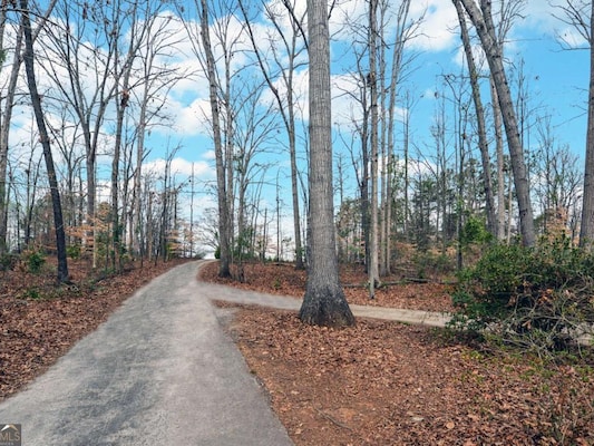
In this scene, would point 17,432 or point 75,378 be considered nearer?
point 17,432

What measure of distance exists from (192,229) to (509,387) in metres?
40.2

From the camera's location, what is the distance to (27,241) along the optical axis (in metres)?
24.5

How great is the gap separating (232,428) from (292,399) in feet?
2.55

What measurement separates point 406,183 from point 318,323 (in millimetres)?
15983

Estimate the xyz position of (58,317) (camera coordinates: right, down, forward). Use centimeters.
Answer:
(-555, 220, 878)

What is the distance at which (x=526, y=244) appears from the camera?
675 centimetres

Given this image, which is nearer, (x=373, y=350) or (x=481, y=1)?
(x=373, y=350)

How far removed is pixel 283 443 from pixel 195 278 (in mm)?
13395

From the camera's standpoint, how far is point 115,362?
5.70m

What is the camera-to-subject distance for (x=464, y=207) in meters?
18.4

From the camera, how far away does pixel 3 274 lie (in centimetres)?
1374

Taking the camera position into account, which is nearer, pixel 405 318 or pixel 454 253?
pixel 405 318

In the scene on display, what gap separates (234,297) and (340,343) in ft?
21.0

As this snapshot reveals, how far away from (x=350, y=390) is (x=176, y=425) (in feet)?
6.30

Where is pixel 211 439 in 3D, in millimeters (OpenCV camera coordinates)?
(-796, 2023, 3447)

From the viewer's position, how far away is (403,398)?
4027mm

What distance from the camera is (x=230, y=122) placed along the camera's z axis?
18.5 m

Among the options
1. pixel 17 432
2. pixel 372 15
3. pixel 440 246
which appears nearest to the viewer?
pixel 17 432

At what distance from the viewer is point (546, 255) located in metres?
5.23

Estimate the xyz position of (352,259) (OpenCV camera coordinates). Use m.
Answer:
(4.32, 2.78, 27.92)

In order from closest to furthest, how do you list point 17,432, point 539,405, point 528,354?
point 539,405
point 17,432
point 528,354

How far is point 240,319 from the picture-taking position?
7.81 metres
